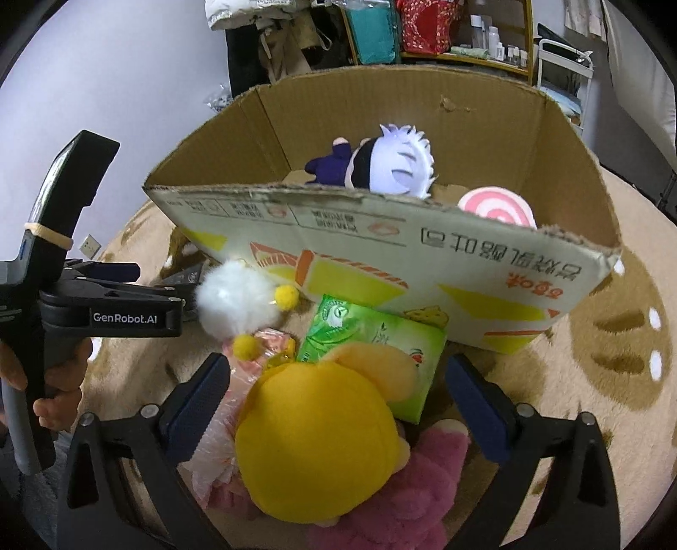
Tell me the distance between the pink swirl plush near (494, 207) and the spot at (398, 116).
11.0 centimeters

Locate a white fluffy plush and estimate the distance from the camera (centimeters).
(233, 302), 15.3 centimeters

Could you estimate how far the spot at (148, 176) is from the camera?
13.1 centimeters

How far does the camera sit from the spot at (277, 489)?
7.5 centimeters

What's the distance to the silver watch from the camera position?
not visible

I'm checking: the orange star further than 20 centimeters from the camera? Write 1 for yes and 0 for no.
not in frame

